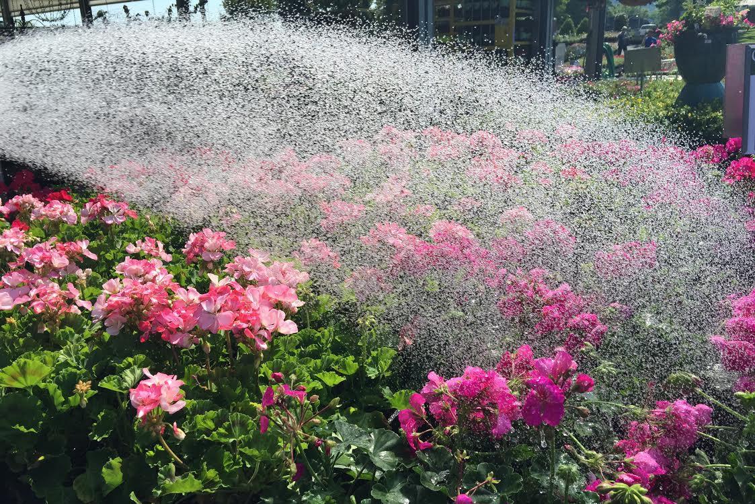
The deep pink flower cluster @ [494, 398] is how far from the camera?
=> 120.1cm from the camera.
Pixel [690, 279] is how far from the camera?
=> 154.0cm from the camera.
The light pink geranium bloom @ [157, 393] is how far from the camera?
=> 120.1cm from the camera.
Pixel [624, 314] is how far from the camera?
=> 144.3cm from the camera.
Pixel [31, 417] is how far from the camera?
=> 127.0cm from the camera.
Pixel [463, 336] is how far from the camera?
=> 143.3cm from the camera.
